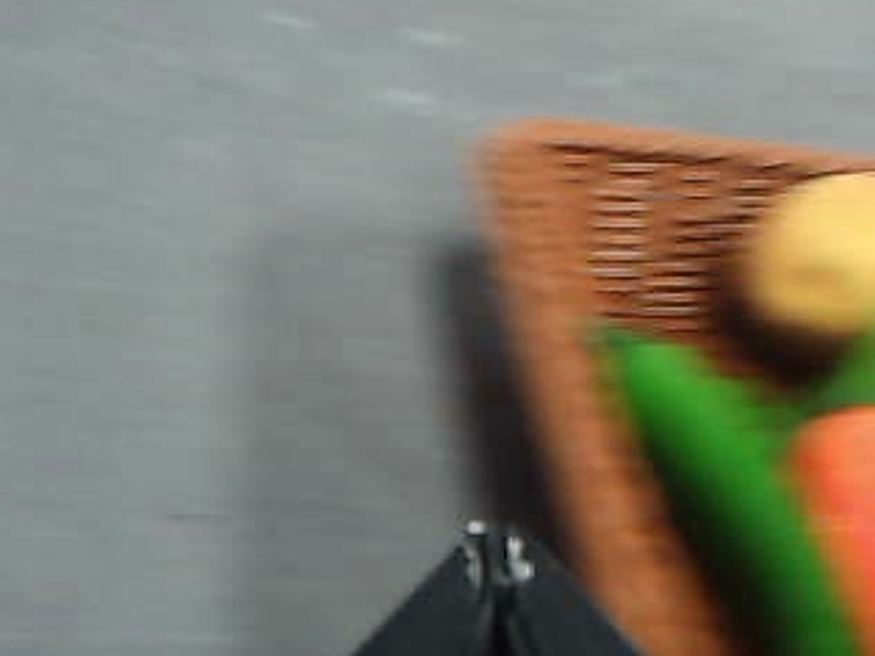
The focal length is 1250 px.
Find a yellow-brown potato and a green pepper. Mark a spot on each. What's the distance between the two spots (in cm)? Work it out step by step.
Yellow-brown potato: at (843, 239), depth ≈ 34.9 cm
Green pepper: at (713, 438), depth ≈ 30.0 cm
Gap in the image plane ≈ 6.7 cm
Depth gap = 34.9 - 30.0 = 4.9 cm
Distance = sqrt(gap in the image plane^2 + depth gap^2) = sqrt(6.7^2 + 4.9^2) = 8.3 cm
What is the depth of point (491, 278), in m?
0.421
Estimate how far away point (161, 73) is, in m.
0.489
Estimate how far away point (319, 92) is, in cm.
50.8
